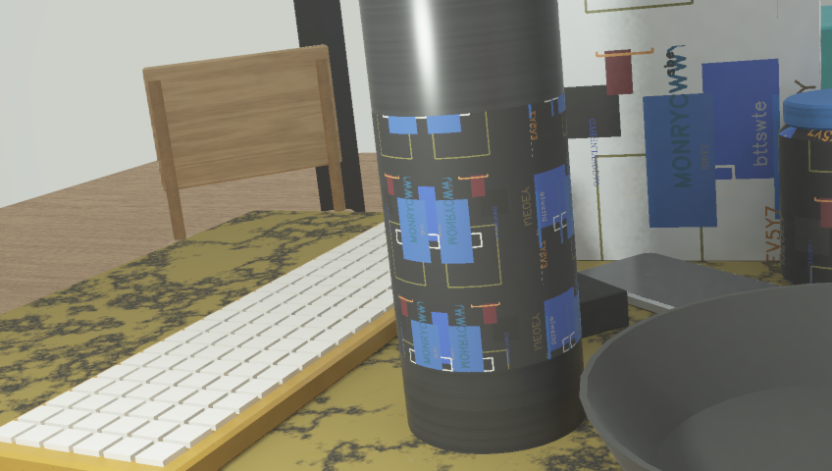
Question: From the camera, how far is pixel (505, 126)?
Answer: Around 17.2 inches.

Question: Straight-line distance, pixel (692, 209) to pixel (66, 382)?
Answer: Somewhere around 16.6 inches.

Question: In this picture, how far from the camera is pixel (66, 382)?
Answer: It's roughly 24.5 inches from the lens.

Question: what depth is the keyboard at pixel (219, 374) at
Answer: I'd say 22.2 inches.

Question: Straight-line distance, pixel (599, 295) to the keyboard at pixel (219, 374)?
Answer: Roughly 8.7 inches.

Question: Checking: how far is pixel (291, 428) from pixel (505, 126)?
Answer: It's about 7.6 inches.

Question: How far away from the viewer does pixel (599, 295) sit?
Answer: Close to 23.8 inches.

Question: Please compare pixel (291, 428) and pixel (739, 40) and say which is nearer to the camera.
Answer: Pixel (291, 428).

